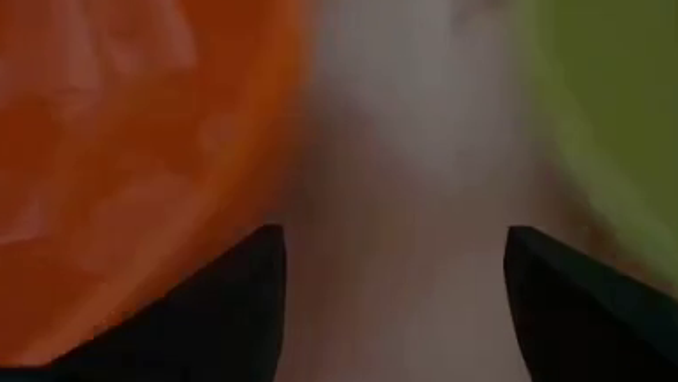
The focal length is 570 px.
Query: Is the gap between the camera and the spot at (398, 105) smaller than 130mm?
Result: no
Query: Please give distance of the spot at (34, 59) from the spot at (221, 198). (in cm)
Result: 15.1cm
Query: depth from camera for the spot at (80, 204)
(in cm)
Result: 21.5cm
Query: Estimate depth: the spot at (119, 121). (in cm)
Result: 21.9cm
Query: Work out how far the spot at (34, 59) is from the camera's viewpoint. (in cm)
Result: 22.5cm
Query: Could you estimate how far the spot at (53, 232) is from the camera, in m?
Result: 0.213m
